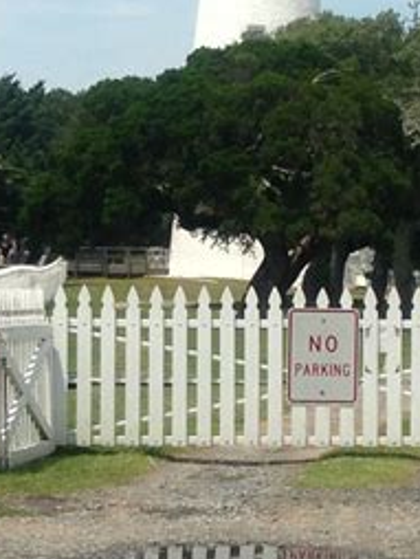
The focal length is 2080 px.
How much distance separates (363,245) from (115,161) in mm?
6370

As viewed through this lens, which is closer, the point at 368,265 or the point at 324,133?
the point at 324,133

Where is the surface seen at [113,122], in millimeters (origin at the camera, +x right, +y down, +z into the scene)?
(-2444, -3969, 52730)

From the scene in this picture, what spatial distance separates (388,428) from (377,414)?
624mm

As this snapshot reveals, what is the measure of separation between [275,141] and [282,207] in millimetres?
1522

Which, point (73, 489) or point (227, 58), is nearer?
point (73, 489)

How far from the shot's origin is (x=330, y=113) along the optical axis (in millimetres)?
47783

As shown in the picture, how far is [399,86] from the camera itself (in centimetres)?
5078

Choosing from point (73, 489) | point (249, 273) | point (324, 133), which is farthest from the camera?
point (249, 273)

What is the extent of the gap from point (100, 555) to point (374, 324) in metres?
5.62

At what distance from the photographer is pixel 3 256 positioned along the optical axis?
7243cm

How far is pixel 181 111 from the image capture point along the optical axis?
50.7 meters

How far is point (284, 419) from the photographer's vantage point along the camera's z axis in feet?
61.8

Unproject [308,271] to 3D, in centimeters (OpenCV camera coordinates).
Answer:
(275, -21, 5793)

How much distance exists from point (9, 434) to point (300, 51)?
1636 inches

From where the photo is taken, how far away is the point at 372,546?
39.3 feet

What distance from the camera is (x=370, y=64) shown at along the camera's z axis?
2256 inches

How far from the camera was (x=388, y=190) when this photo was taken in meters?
47.7

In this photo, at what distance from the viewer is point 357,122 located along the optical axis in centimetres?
4768

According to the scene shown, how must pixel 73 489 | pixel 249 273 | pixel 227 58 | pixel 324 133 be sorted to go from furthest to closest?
pixel 249 273 > pixel 227 58 > pixel 324 133 > pixel 73 489

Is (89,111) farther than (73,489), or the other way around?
(89,111)

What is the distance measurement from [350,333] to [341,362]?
0.24 m

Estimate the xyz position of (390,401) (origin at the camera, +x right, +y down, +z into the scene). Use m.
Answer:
(1.49, 1.01, 17.13)
